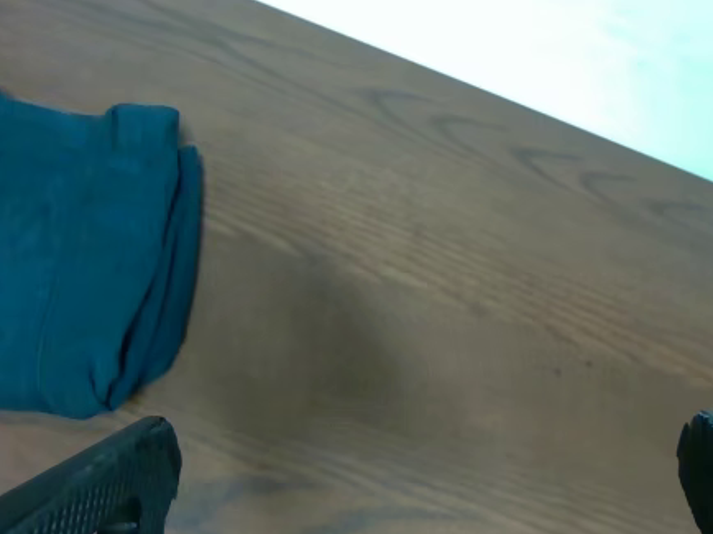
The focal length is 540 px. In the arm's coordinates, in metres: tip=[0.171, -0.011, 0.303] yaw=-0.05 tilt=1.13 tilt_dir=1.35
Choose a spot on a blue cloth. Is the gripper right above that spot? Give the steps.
Blue cloth: pixel (53, 194)
Going straight down, the gripper lands: below the picture
Offset right in the picture ≈ -0.196 m
Offset up in the picture ≈ 0.238 m
Picture right, in the arm's axes = (cos(yaw), sin(yaw)) = (cos(-0.05), sin(-0.05)) = (0.999, -0.050)
Picture up, in the arm's axes = (-sin(yaw), cos(yaw)) = (0.050, 0.999)
Move = offset right × picture right + offset up × picture up = -0.196 × (0.999, -0.050) + 0.238 × (0.050, 0.999) = (-0.184, 0.248) m
New position = tip + move = (0.171, -0.011) + (-0.184, 0.248) = (-0.013, 0.237) m
Distance to move = √((-0.184)² + 0.248²) = 0.309 m
Lined up (within 0.02 m)? 0.309 ≥ 0.02, so no
